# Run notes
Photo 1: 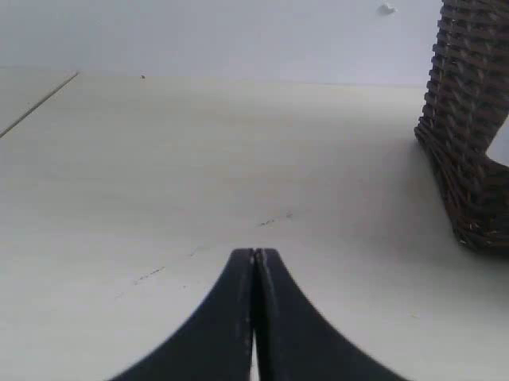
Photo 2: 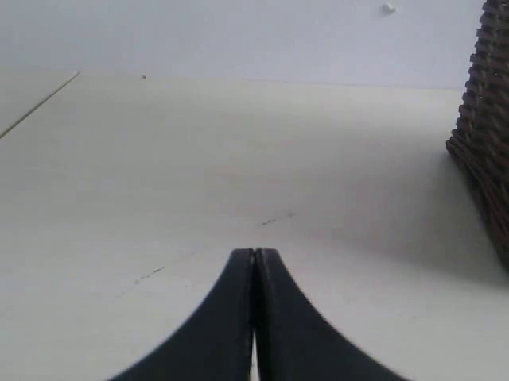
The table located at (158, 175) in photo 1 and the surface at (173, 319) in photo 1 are 19 cm apart.
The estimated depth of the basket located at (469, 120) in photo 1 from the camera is 42 cm.
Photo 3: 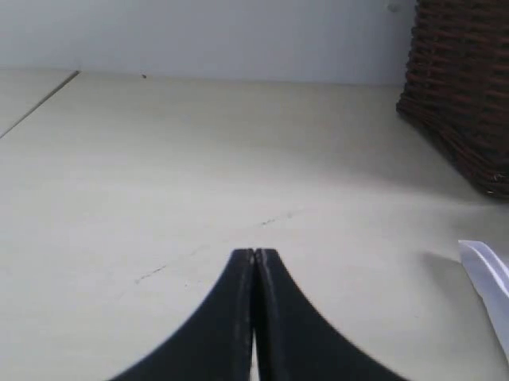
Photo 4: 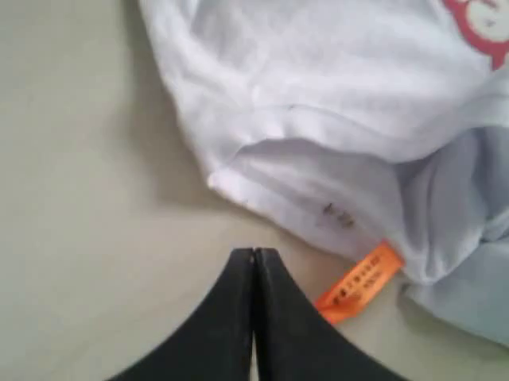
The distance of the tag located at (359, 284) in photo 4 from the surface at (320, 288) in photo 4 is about 4 cm.
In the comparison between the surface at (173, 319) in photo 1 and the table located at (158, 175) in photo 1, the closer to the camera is the surface at (173, 319) in photo 1.
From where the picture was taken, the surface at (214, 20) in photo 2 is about 63 cm away.
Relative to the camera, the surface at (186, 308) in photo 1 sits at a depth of 30 cm.
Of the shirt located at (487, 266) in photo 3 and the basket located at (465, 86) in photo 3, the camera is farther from the basket.
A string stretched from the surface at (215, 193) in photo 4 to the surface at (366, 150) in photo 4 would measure 8 cm.
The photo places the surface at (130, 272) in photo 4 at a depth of 18 cm.
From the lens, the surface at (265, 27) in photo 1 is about 63 cm away.
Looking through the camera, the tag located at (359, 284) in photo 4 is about 16 cm away.
